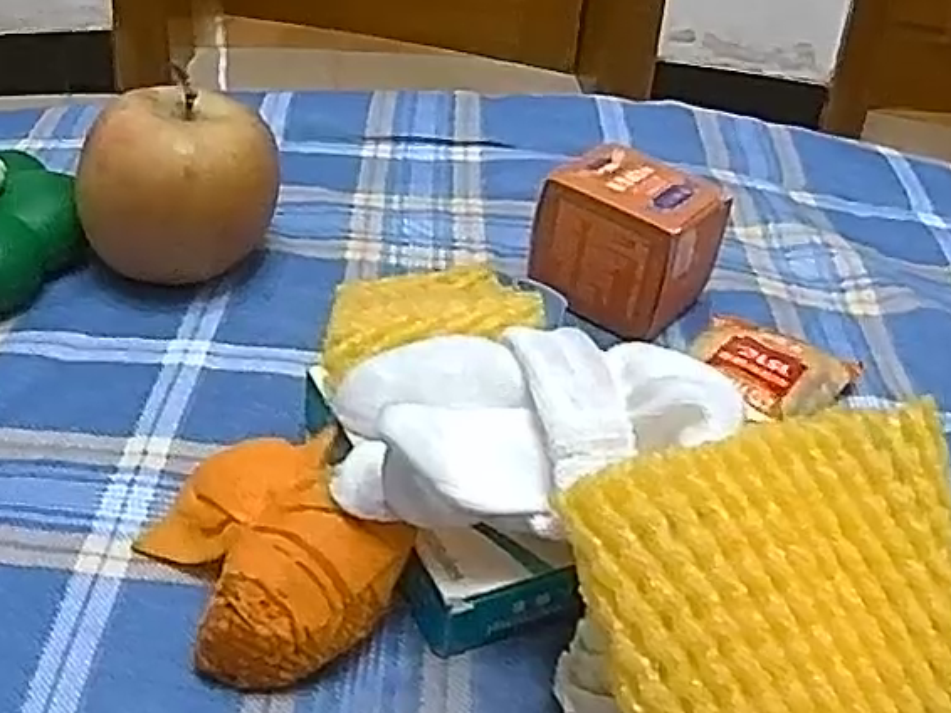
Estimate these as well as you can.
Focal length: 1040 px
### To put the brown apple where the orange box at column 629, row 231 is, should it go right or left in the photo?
Right

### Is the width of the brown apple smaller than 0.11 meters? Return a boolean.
True

